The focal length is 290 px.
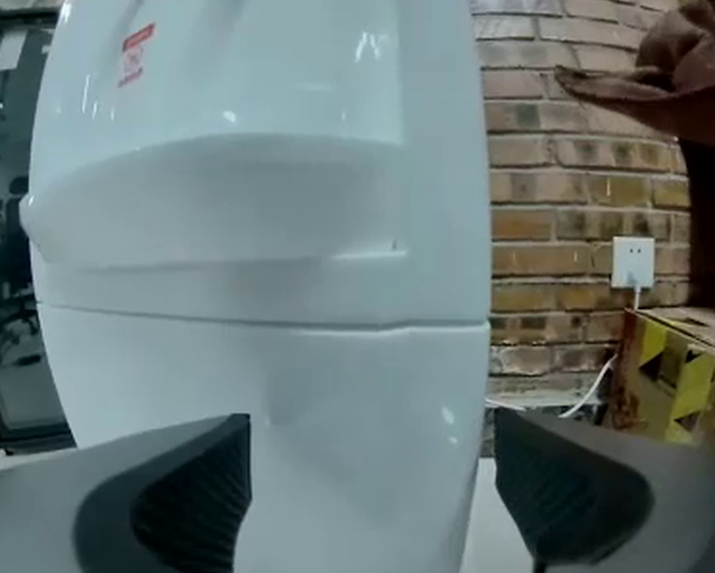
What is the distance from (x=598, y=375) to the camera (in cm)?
42.0

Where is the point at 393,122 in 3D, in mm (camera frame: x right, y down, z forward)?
(12, -56, 89)

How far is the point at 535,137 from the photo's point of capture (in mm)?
394

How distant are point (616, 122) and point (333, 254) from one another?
58.3 centimetres

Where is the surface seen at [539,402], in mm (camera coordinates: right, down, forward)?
(327, 217, 454)

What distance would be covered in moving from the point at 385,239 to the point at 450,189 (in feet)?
0.084

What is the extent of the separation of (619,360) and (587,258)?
191mm

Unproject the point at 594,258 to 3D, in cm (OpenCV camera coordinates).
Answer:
(40.0, -4.3, 39.9)

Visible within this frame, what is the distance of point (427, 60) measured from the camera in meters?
0.095

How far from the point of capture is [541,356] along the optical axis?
0.451 m

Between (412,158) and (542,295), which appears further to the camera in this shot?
(542,295)

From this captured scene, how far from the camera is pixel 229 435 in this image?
69mm

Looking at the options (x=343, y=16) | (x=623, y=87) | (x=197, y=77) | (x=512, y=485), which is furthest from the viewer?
(x=623, y=87)

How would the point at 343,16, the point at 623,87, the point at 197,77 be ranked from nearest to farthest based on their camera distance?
the point at 343,16
the point at 197,77
the point at 623,87

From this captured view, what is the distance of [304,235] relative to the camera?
9.5cm

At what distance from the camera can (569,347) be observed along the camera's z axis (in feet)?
1.423

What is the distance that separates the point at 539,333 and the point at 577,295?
0.311ft

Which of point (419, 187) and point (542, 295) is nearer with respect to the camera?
point (419, 187)

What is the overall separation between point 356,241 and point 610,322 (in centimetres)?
54.9

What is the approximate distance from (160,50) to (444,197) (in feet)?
0.646

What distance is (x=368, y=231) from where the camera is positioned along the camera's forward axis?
0.090m

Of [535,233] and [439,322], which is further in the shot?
[535,233]

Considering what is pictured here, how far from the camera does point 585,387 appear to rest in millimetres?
431
